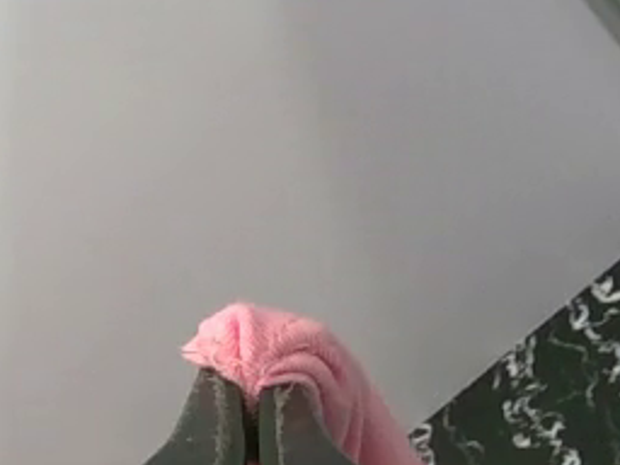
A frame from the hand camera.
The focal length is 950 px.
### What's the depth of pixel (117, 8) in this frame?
86.7 cm

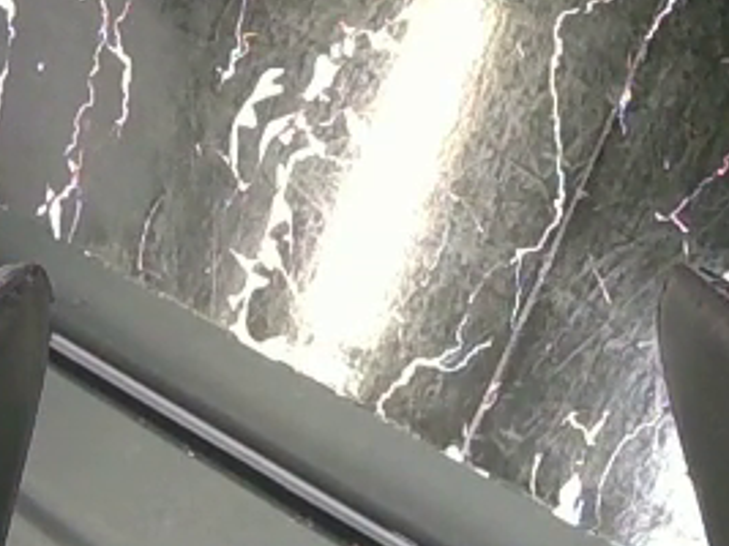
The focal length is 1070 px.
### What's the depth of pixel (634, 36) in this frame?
28.6 cm

